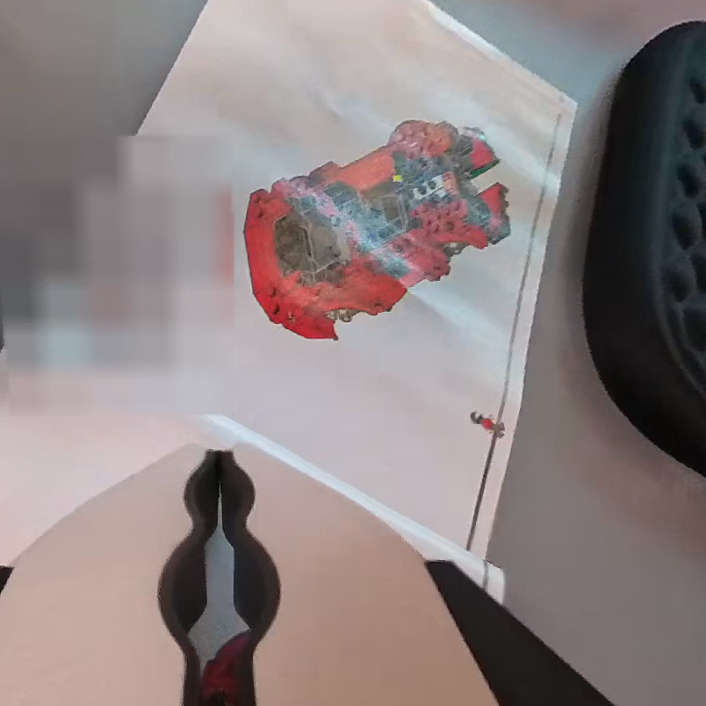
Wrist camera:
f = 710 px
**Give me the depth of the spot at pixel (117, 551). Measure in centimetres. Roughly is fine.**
In this image, the depth of the spot at pixel (117, 551) is roughly 9 centimetres.

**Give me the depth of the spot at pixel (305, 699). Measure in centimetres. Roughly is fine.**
In this image, the depth of the spot at pixel (305, 699) is roughly 7 centimetres.

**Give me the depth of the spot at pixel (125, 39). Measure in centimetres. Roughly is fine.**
In this image, the depth of the spot at pixel (125, 39) is roughly 20 centimetres.

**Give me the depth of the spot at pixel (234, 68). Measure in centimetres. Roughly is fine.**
In this image, the depth of the spot at pixel (234, 68) is roughly 22 centimetres.

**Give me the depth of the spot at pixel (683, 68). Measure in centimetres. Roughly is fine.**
In this image, the depth of the spot at pixel (683, 68) is roughly 30 centimetres.

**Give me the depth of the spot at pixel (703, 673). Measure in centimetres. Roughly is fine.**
In this image, the depth of the spot at pixel (703, 673) is roughly 21 centimetres.

